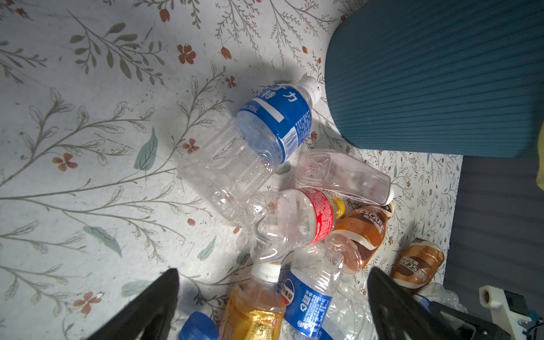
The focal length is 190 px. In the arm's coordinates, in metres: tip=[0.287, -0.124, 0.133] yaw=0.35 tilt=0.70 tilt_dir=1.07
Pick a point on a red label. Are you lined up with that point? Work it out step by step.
Red label: at (316, 196)
Where the gripper would land if it went straight down: (206, 220)
Error right in the picture ≈ 0.109 m
Error up in the picture ≈ 0.021 m
Picture right, in the arm's axes = (cos(yaw), sin(yaw)) = (cos(0.35), sin(0.35)) = (0.939, 0.343)
Picture up, in the arm's axes = (-sin(yaw), cos(yaw)) = (-0.343, 0.939)
Move = error right × picture right + error up × picture up = 0.109 × (0.939, 0.343) + 0.021 × (-0.343, 0.939) = (0.095, 0.057) m
New position = tip + move = (0.287, -0.124) + (0.095, 0.057) = (0.382, -0.067) m
Length of the move = √(0.095² + 0.057²) = 0.111 m
Lined up (within 0.02 m)? 0.111 ≥ 0.02, so no
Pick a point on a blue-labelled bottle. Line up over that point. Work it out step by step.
Blue-labelled bottle: at (227, 170)
Where the gripper would land if it went straight down: (206, 220)
Error right in the picture ≈ -0.001 m
Error up in the picture ≈ 0.050 m
Picture right, in the arm's axes = (cos(yaw), sin(yaw)) = (cos(0.35), sin(0.35)) = (0.939, 0.343)
Picture up, in the arm's axes = (-sin(yaw), cos(yaw)) = (-0.343, 0.939)
Move = error right × picture right + error up × picture up = -0.001 × (0.939, 0.343) + 0.050 × (-0.343, 0.939) = (-0.018, 0.047) m
New position = tip + move = (0.287, -0.124) + (-0.018, 0.047) = (0.269, -0.077) m
Length of the move = √((-0.018)² + 0.047²) = 0.050 m
Lined up already (within 0.02 m)? 0.050 ≥ 0.02, so no
